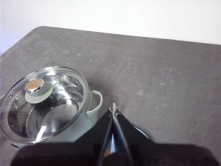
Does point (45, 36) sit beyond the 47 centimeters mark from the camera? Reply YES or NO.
YES

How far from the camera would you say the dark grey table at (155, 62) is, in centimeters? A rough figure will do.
64 centimeters

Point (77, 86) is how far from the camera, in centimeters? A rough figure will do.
48 centimeters

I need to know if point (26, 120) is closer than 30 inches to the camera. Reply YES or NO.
YES

